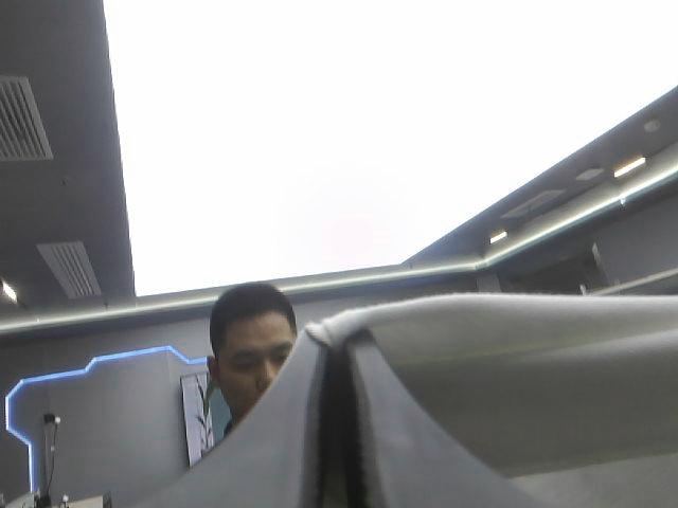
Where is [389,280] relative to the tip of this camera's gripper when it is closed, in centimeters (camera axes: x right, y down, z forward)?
(58.1, 53.3, 544.3)

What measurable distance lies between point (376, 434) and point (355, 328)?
0.038 m

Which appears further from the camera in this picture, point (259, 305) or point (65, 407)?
point (65, 407)

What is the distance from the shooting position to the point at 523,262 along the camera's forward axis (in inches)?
232.01

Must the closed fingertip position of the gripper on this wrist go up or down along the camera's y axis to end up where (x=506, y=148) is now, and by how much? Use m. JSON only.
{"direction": "up", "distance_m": 0.498}

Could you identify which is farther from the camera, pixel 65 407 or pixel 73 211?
pixel 65 407

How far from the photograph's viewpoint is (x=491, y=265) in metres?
5.812

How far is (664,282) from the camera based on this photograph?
4419 millimetres

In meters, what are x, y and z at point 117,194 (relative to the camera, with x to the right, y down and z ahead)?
(-1.157, -0.181, 2.806)

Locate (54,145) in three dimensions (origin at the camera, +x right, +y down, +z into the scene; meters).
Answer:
(-1.213, -0.359, 2.294)

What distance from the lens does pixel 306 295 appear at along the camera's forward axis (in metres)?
5.391

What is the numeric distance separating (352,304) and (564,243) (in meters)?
2.259

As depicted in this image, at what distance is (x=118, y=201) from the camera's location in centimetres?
288.7

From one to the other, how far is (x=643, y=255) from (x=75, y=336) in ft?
17.128

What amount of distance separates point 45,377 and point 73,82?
3.743m

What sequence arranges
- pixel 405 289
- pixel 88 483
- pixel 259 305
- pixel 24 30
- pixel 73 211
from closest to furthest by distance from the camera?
pixel 259 305, pixel 24 30, pixel 73 211, pixel 88 483, pixel 405 289

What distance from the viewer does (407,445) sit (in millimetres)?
73

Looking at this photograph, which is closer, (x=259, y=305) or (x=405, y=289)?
(x=259, y=305)

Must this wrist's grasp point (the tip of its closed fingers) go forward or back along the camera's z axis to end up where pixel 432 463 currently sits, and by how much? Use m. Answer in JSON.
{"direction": "back", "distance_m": 0.052}

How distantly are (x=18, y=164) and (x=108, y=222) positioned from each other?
78.5 cm

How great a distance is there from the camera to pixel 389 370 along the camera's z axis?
95 mm

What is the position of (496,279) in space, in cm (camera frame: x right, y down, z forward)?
(188.9, 60.7, 613.6)

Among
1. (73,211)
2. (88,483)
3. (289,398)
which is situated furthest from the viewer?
(88,483)

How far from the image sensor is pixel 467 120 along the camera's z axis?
8.894ft

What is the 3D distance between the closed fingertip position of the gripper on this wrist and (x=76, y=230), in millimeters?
3379

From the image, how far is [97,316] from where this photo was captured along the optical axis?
15.666ft
